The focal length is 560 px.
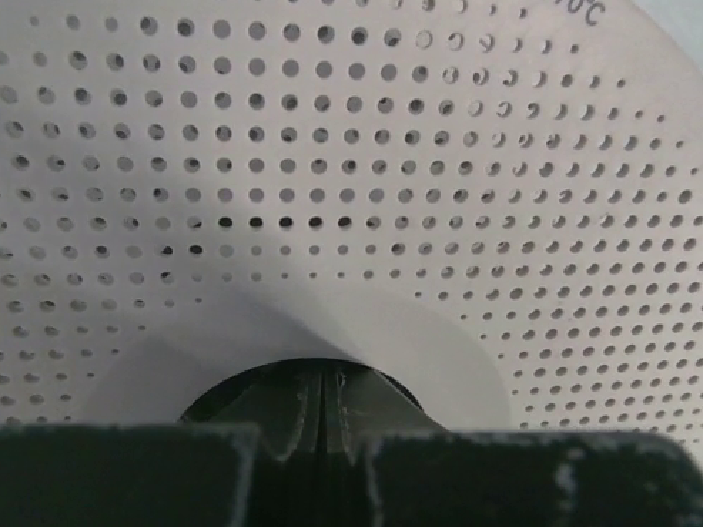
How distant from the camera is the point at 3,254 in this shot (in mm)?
104

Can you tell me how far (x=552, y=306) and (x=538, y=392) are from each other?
23 millimetres

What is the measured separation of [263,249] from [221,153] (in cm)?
2.1

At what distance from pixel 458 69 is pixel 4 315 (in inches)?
3.93

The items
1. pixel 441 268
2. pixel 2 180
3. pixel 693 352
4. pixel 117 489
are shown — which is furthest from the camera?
pixel 693 352

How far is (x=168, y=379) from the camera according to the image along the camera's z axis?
11.7 centimetres

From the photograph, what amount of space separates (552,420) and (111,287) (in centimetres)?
10.9

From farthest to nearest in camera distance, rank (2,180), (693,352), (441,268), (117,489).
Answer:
(693,352) > (441,268) > (2,180) > (117,489)

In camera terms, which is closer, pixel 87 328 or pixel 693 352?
pixel 87 328

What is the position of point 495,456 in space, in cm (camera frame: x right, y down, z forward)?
(0.9, 1.2, 3.4)

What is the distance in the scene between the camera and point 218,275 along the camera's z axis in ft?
0.367

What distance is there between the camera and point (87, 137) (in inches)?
3.91

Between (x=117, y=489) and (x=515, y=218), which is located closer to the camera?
(x=117, y=489)

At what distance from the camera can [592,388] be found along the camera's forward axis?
0.458ft

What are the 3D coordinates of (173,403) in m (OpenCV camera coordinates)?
(-0.039, 0.030, 0.119)

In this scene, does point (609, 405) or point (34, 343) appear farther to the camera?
point (609, 405)

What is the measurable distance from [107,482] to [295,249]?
0.082 m

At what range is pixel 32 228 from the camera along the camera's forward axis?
103mm

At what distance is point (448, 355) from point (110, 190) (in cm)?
8.0

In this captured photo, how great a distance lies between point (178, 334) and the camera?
115 mm

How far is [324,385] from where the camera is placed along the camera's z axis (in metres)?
0.097

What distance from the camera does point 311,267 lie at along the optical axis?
0.375 feet

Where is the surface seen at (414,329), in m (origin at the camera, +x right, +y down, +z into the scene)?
(0.014, 0.015, 0.123)
